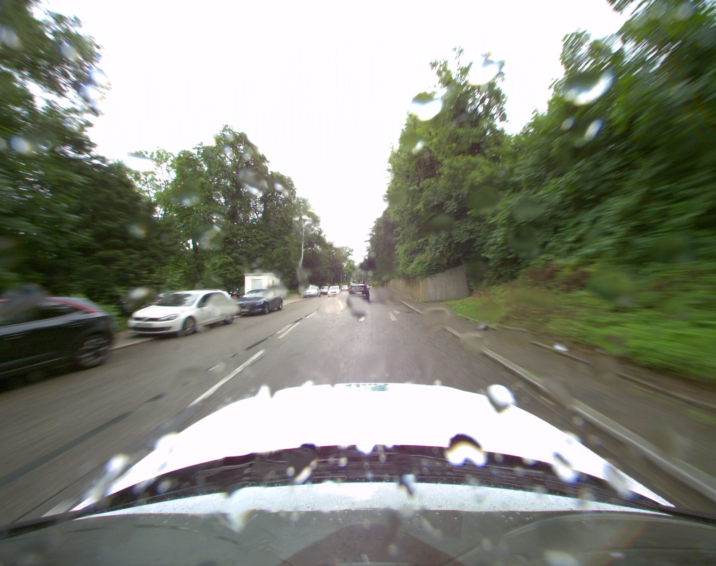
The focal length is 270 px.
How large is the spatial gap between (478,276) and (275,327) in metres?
11.6

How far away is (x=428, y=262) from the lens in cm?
1958

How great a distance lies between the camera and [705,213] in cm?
558

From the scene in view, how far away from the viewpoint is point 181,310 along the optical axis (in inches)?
360

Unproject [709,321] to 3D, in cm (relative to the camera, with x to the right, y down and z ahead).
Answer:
(454, 52, 351)

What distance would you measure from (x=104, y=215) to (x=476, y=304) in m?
15.2

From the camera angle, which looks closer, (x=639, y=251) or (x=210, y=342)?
(x=639, y=251)

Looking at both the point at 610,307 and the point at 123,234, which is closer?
the point at 610,307

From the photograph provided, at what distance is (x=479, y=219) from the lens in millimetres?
13824

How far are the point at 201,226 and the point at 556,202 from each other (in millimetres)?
35973

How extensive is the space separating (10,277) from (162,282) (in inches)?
225

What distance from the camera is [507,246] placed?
1089 centimetres

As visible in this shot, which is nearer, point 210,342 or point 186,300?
point 210,342

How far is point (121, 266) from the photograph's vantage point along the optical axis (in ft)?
32.1

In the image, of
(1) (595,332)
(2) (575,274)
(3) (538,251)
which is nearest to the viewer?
(1) (595,332)

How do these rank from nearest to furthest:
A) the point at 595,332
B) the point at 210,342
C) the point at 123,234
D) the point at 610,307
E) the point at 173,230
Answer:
the point at 595,332 < the point at 610,307 < the point at 210,342 < the point at 123,234 < the point at 173,230

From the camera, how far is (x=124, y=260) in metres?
9.92

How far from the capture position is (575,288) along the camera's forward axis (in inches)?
269

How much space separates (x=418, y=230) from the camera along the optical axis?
79.7ft

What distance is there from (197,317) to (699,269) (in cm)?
1276

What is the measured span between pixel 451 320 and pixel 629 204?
581 centimetres

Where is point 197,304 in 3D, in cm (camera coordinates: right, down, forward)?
(-603, 82, 977)

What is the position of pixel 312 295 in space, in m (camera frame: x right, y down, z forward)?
(-6.76, 1.79, 35.52)
